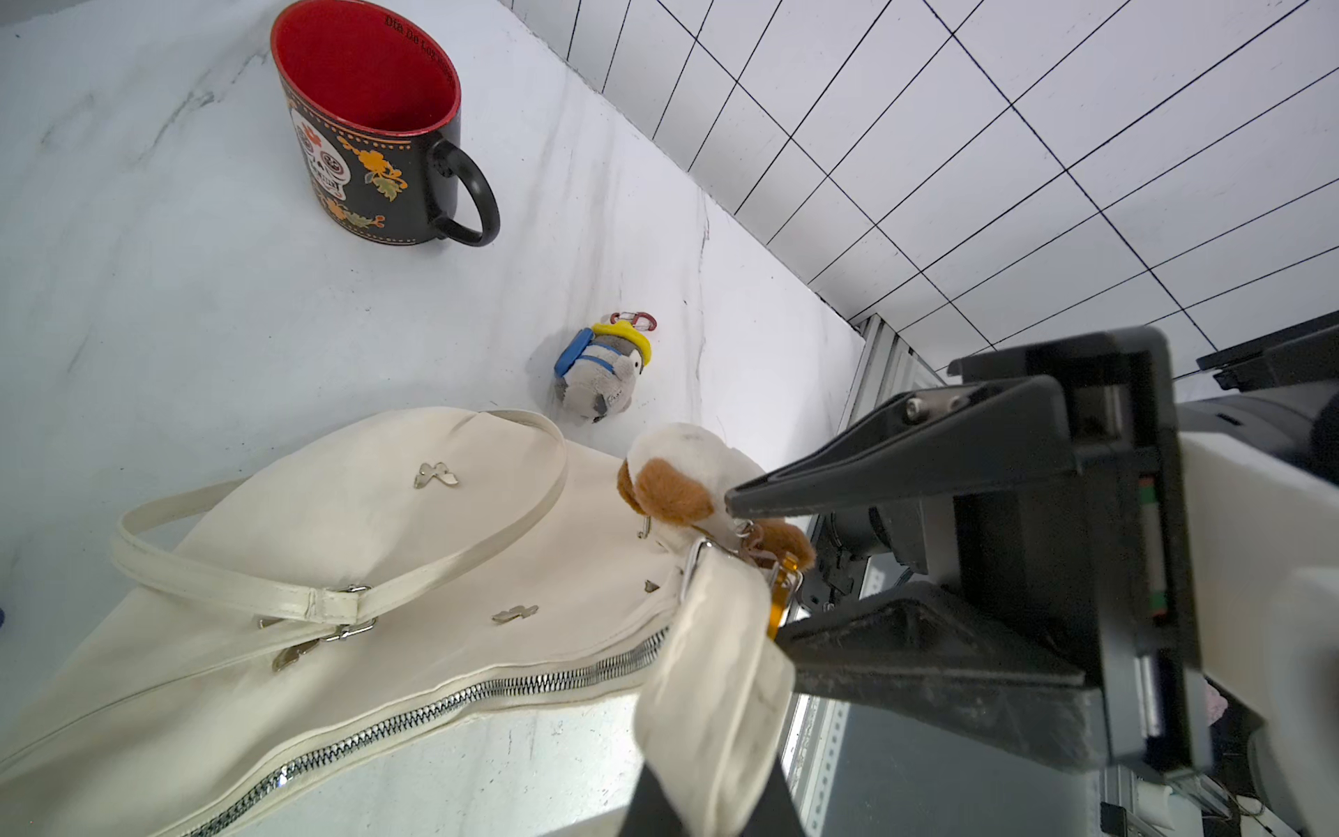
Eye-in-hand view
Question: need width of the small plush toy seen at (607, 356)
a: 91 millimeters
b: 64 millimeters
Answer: b: 64 millimeters

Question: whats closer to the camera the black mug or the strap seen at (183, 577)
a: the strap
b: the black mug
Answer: a: the strap

